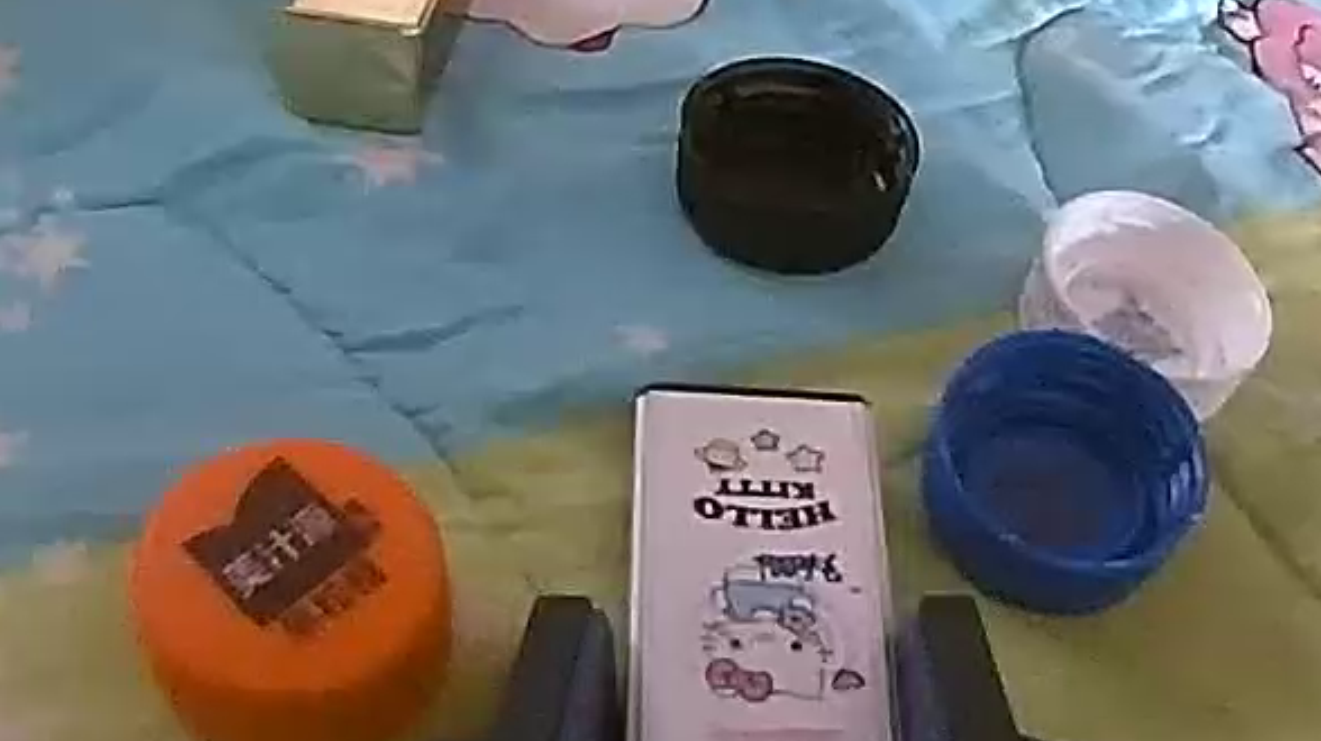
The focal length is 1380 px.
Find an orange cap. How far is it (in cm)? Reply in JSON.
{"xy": [295, 596], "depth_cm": 11.6}
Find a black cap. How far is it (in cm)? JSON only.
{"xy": [794, 165], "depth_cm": 17.5}
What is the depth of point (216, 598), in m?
0.114
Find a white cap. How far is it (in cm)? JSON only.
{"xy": [1149, 281], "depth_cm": 16.4}
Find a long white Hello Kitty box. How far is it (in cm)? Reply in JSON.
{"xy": [771, 737], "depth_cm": 11.8}
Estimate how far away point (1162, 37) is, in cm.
22.4
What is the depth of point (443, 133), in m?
0.177
